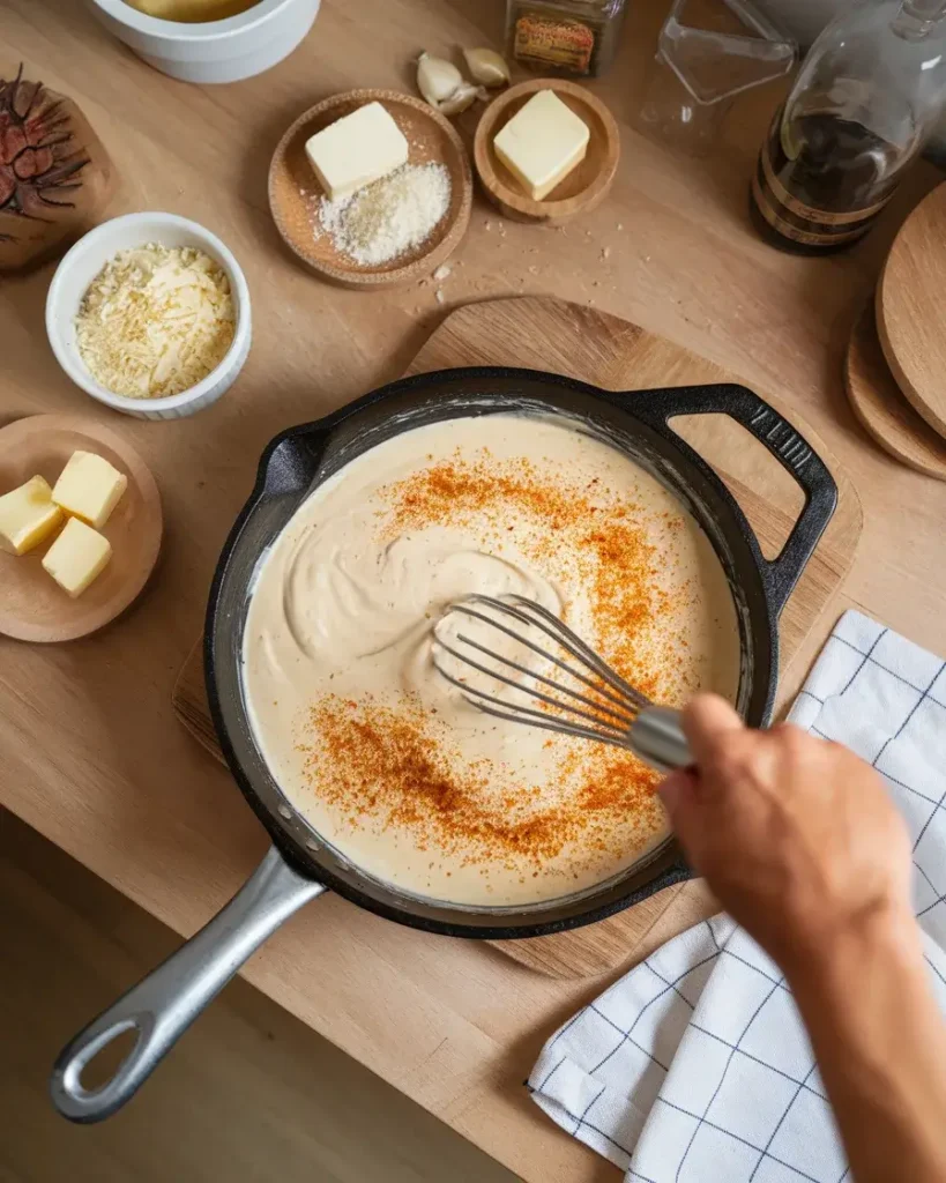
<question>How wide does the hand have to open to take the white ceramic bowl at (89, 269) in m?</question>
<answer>0.102</answer>
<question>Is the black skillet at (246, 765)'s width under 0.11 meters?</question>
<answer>no</answer>
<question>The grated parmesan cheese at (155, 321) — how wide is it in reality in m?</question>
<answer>0.081</answer>
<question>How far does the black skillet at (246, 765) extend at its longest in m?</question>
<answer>0.440</answer>
